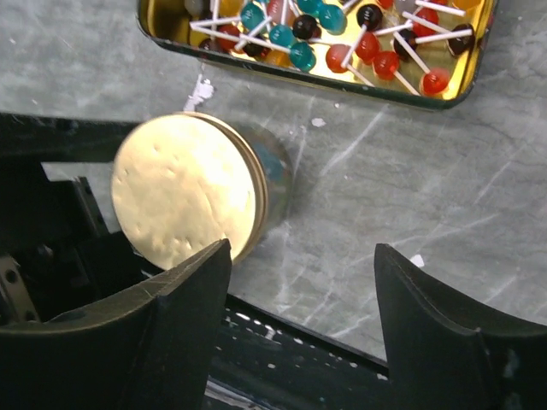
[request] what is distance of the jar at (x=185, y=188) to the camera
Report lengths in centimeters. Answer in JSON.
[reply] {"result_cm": 19.1}
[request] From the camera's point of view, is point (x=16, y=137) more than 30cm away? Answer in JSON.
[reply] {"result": false}
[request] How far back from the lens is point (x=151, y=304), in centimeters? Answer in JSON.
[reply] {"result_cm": 8.7}
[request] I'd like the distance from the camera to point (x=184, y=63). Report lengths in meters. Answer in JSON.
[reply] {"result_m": 0.251}
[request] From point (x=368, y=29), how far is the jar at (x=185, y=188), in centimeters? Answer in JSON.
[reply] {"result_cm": 13.0}
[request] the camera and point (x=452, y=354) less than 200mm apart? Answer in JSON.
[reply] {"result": true}
